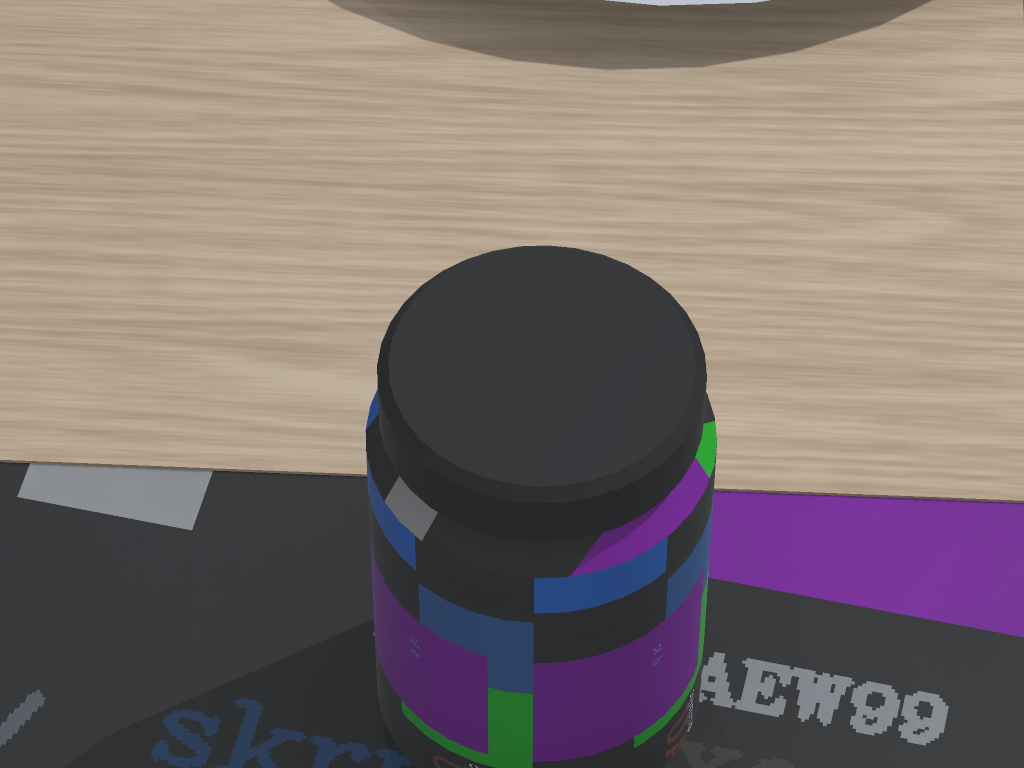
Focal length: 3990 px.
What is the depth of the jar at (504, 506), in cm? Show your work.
Real size ≈ 6.0 cm
Endpoints: (369, 506), (712, 506)
Size in pixels = 712 − 369 = 343 px
Depth = focal length × real size ÷ size in pixels = 3990 × 6.0 ÷ 343 = 69.8 cm
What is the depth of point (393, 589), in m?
0.704
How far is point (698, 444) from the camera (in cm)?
68.4
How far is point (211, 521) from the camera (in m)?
0.785
